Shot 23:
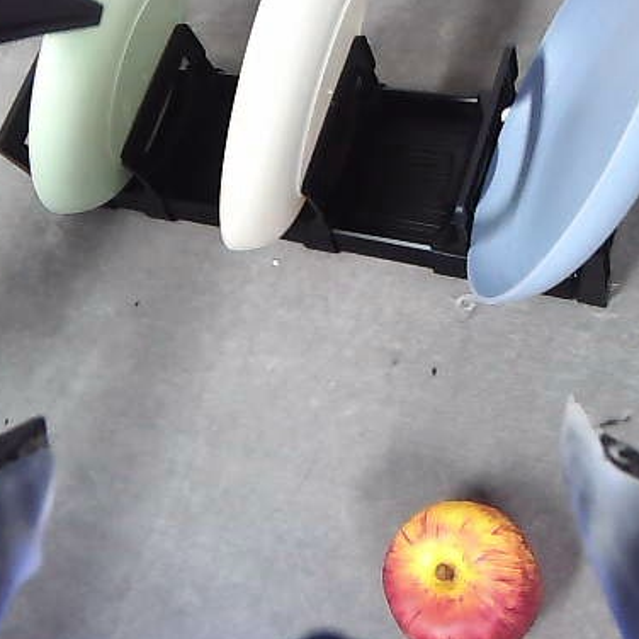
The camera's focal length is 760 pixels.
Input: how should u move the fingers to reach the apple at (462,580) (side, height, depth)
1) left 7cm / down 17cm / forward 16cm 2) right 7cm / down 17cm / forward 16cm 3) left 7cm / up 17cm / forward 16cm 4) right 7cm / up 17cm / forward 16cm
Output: 2
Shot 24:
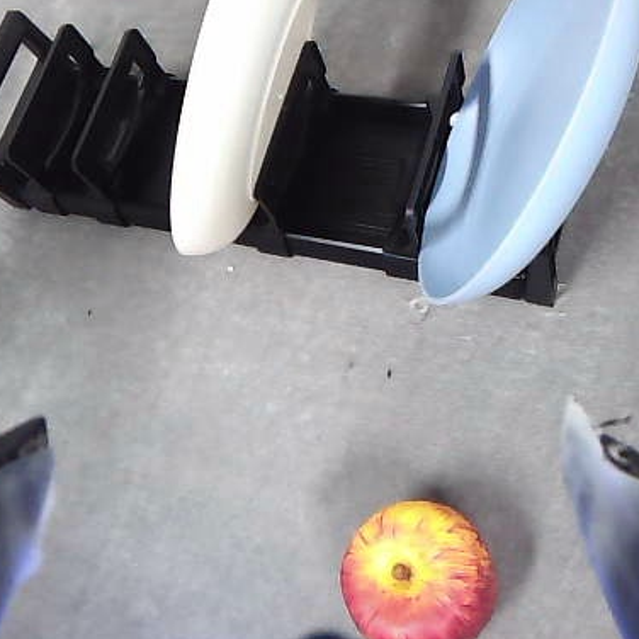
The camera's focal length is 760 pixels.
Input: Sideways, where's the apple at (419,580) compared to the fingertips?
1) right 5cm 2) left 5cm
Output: 1
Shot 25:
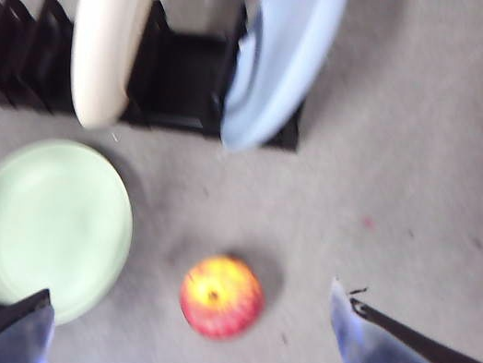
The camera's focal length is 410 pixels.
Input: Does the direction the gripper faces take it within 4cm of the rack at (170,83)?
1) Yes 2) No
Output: 2
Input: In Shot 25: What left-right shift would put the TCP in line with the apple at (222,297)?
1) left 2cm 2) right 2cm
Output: 2
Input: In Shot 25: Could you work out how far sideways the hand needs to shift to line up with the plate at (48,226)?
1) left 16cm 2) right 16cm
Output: 1
